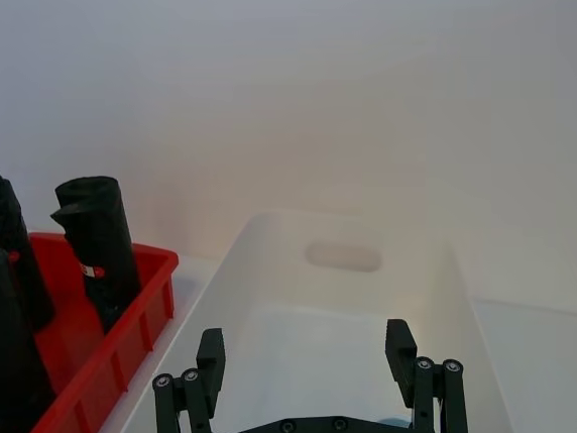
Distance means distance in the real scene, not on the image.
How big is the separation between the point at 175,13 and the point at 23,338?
316 mm

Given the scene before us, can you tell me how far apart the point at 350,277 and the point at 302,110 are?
0.590ft

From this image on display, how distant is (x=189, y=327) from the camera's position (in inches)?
10.45

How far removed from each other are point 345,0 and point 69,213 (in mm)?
298

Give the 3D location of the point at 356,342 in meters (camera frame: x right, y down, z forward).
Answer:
(0.068, 0.126, 0.397)

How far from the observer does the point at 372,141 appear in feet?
1.34

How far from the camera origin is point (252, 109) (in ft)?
1.38

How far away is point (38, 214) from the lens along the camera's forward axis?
0.55 metres

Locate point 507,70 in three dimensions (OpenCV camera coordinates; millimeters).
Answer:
(199, -133, 353)

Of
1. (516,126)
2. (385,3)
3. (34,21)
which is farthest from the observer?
(34,21)

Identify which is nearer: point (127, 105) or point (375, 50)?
point (375, 50)

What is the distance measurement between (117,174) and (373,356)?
14.40 inches

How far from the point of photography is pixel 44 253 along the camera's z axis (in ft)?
1.41

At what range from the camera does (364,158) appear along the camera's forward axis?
419mm

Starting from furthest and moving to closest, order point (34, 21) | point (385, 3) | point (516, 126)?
1. point (34, 21)
2. point (516, 126)
3. point (385, 3)

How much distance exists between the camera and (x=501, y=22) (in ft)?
1.11

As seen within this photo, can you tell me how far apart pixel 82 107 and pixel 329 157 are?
0.29 meters

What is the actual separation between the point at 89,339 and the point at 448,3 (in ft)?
1.50

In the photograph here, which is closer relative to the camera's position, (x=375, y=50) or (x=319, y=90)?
(x=375, y=50)

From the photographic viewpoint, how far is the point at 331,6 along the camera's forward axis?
0.36 m

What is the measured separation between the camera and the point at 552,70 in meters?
0.34

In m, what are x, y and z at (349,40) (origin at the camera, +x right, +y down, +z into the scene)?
(0.057, -0.165, 0.369)

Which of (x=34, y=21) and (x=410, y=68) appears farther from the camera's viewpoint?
(x=34, y=21)
